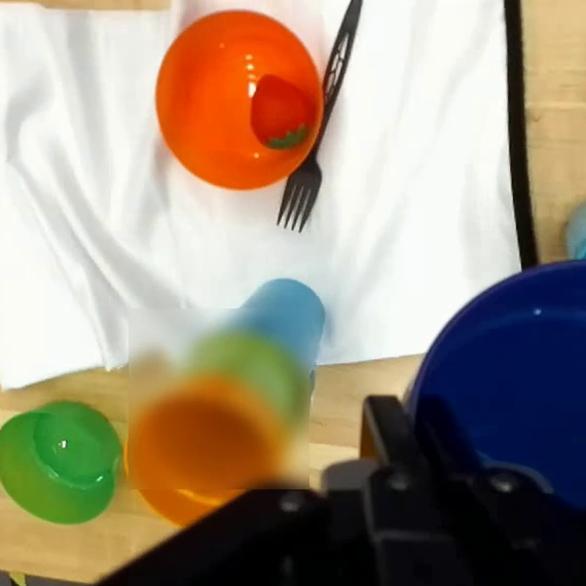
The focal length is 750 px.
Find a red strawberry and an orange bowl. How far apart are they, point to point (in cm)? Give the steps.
Red strawberry: pixel (282, 106), depth ≈ 52.4 cm
Orange bowl: pixel (236, 47), depth ≈ 53.2 cm
Gap in the image plane ≈ 5.4 cm
Depth gap = 53.2 - 52.4 = 0.8 cm
Total distance = sqrt(gap in the image plane^2 + depth gap^2) = sqrt(5.4^2 + 0.8^2) = 5.5 cm
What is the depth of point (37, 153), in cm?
60.3
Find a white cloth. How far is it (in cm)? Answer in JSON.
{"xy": [90, 237], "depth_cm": 61.9}
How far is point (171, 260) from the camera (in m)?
0.620
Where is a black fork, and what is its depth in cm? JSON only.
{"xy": [304, 181], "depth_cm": 57.0}
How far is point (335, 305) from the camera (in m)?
0.609
